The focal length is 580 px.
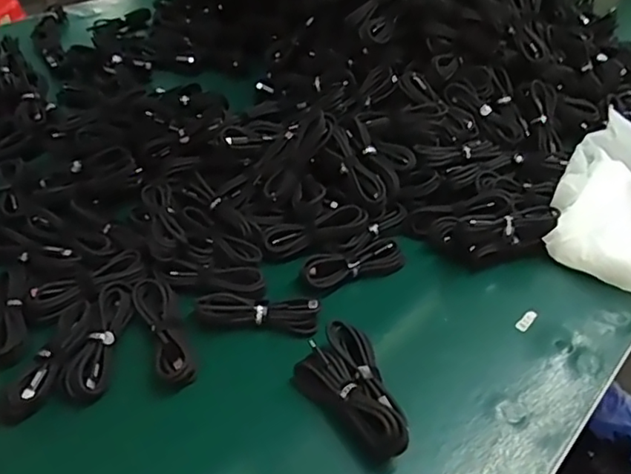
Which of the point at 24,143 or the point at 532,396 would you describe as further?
the point at 24,143

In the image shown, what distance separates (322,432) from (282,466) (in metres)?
0.045

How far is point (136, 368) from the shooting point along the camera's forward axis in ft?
1.681

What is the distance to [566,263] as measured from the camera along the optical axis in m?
0.606

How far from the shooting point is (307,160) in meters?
0.619

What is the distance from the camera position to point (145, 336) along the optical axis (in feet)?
1.706

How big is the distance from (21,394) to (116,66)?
1.659 feet

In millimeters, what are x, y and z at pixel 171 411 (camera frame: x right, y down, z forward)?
(-124, 151, 507)

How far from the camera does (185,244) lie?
0.559 meters

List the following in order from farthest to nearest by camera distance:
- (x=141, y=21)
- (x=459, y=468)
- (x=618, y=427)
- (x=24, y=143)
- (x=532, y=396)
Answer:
1. (x=618, y=427)
2. (x=141, y=21)
3. (x=24, y=143)
4. (x=532, y=396)
5. (x=459, y=468)

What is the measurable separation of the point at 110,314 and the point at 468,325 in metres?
0.329

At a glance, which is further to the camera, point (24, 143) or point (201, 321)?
point (24, 143)

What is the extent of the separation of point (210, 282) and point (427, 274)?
0.228m

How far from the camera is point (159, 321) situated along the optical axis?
51.7 centimetres

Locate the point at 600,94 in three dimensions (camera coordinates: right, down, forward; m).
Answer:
(0.413, -0.206, 0.847)

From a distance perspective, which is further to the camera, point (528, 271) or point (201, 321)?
point (528, 271)

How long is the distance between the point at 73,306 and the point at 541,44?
639 millimetres

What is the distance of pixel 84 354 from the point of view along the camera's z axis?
1.552 ft

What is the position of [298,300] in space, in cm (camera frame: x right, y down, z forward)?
(-1.6, 5.8, 53.9)

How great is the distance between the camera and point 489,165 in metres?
0.655

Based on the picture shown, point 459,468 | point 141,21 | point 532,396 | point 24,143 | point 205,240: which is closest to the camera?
point 459,468

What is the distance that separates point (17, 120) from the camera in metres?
0.711

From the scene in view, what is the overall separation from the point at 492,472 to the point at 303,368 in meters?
0.164
